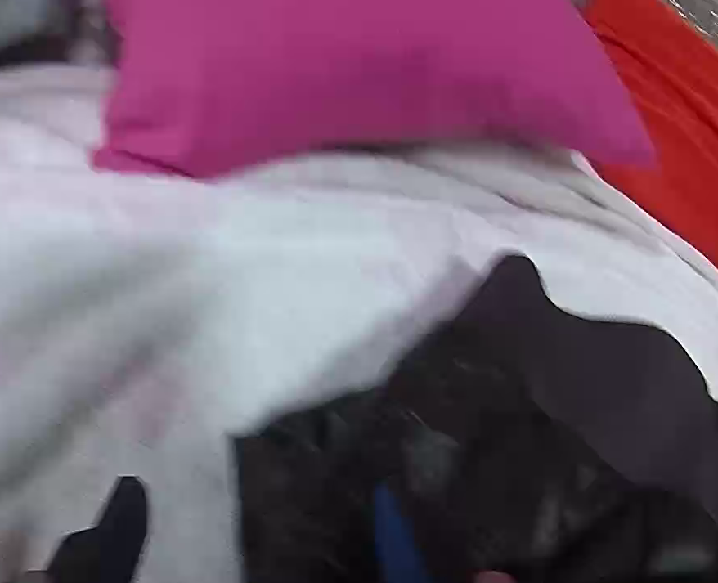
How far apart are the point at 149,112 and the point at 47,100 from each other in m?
0.101

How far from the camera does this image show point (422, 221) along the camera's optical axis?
324 mm

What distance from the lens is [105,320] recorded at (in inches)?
7.62

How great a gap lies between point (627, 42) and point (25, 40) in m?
0.772

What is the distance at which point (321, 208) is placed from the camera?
0.957 ft

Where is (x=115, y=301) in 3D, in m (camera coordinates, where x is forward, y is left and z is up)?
(0.202, 0.105, -0.003)

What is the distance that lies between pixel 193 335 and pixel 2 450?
0.093 m

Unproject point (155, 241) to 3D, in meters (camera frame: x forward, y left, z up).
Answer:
(0.232, 0.098, 0.026)

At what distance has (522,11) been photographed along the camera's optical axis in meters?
0.331

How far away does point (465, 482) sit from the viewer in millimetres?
155

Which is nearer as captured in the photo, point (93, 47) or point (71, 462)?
point (71, 462)

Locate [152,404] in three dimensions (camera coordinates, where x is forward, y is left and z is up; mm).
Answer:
(178, 79, -43)

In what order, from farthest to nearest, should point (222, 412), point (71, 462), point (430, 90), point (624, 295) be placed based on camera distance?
1. point (624, 295)
2. point (430, 90)
3. point (222, 412)
4. point (71, 462)

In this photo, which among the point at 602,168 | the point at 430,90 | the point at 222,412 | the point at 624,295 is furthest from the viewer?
the point at 602,168

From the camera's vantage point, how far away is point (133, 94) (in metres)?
0.259

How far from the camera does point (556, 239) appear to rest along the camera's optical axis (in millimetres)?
377

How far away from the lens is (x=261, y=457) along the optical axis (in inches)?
6.21

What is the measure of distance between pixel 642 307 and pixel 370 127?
0.266 meters

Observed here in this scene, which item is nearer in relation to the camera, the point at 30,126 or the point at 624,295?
the point at 30,126

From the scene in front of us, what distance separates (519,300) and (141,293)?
0.182 metres

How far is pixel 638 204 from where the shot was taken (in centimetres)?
59.1

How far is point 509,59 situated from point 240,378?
0.275 meters

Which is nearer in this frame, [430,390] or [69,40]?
[430,390]
